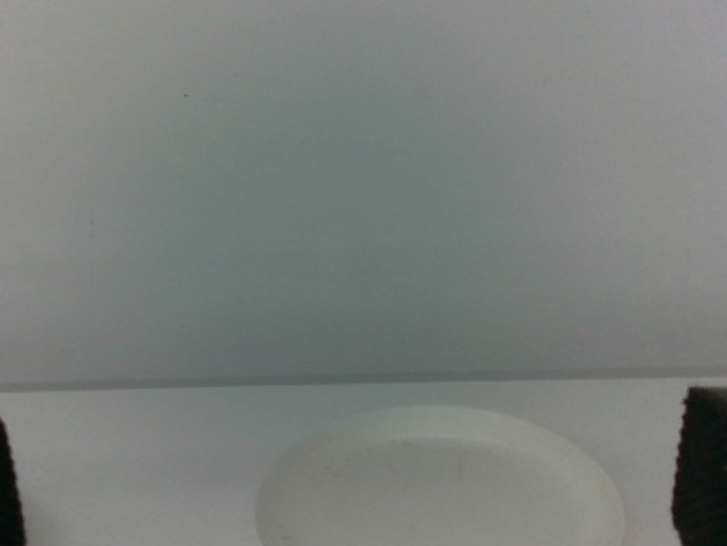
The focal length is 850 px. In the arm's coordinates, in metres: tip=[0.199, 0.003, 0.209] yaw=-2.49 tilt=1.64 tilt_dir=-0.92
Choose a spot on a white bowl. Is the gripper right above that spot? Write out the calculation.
White bowl: pixel (442, 503)
Going straight down, the gripper lands: below the image
Offset right in the image ≈ 0.053 m
Offset up in the image ≈ 0.319 m
Image right, in the arm's axes = (cos(yaw), sin(yaw)) = (cos(-2.49), sin(-2.49)) = (-0.795, -0.606)
Image up, in the arm's axes = (-sin(yaw), cos(yaw)) = (0.606, -0.795)
Move = offset right × image right + offset up × image up = 0.053 × (-0.795, -0.606) + 0.319 × (0.606, -0.795) = (0.151, -0.286) m
New position = tip + move = (0.199, 0.003) + (0.151, -0.286) = (0.350, -0.283) m
Distance to move = √(0.151² + (-0.286)²) = 0.323 m
Lined up (within 0.02 m)? 0.323 ≥ 0.02, so no
